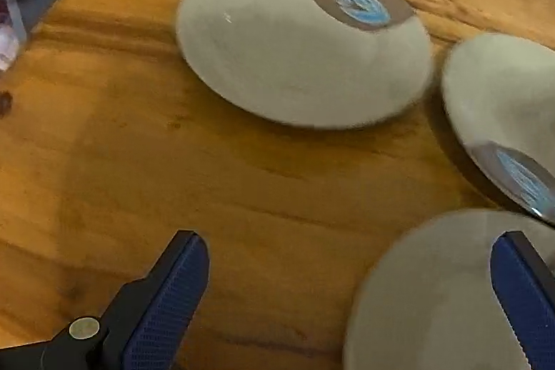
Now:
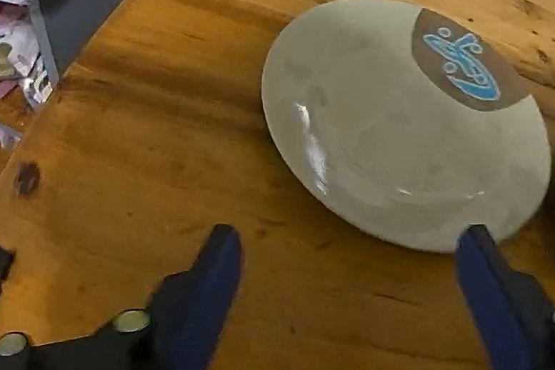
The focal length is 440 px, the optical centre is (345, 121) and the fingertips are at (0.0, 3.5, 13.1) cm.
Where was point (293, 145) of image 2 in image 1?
[204, 63]
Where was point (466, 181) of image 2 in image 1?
[351, 80]
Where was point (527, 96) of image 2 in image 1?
[412, 17]
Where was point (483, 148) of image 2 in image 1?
[369, 57]
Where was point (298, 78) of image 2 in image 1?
[208, 16]
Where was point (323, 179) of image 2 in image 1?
[228, 84]
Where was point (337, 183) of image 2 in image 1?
[240, 86]
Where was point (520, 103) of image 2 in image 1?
[405, 23]
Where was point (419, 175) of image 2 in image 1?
[309, 78]
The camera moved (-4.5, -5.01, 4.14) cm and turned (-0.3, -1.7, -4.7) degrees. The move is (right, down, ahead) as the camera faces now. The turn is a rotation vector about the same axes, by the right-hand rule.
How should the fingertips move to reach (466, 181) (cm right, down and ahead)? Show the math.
Same point in image 1: (351, 80)
Lens distortion: small
With the camera's turn undone = (351, 80) rotated by (0.3, 1.7, 4.7) degrees = (367, 79)
Shift in y = 79 - 181 = -102 px
Pixels from centre = 79 - 121 = -42 px
Depth = (focal length * move down - pixels from centre * move ahead) / shift = (440 * (-5.01) - (-42) * 4.14) / (-102) = (-2204.4 - (-173.88)) / (-102) = -2030.52 / (-102) = 19.9 cm
Right of the camera ~ 5.7 cm
Down from the camera ~ 2.8 cm
Offset = (right, down, depth) - fingertips = (5.7, 2.8, 19.9) - (0.0, 3.5, 13.1) = (5.7, -0.7, 6.8) cm
Between the fingers? no
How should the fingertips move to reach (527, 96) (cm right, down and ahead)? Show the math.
Same point in image 1: (412, 17)
Lens distortion: too large to triangulate
Depth by eye ~ 23.6 cm
Right of the camera ~ 10.4 cm
Down from the camera ~ -1.4 cm
Offset = (right, down, depth) - fingertips = (10.4, -1.4, 23.6) - (0.0, 3.5, 13.1) = (10.4, -4.9, 10.5) cm
Between the fingers? no
